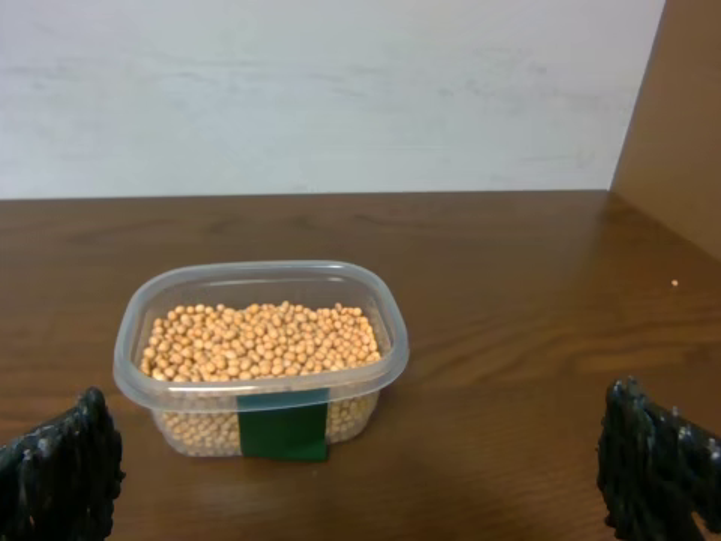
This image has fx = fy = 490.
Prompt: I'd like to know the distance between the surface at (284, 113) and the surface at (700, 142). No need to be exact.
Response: Approximately 48 cm.

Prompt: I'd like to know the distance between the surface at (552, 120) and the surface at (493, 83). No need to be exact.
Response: Approximately 10 cm.

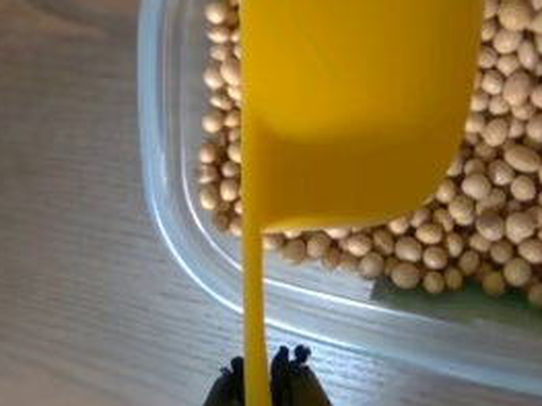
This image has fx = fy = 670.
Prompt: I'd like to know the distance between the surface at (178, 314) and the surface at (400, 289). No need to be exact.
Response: Approximately 13 cm.

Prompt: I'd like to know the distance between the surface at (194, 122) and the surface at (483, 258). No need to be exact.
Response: Approximately 9 cm.

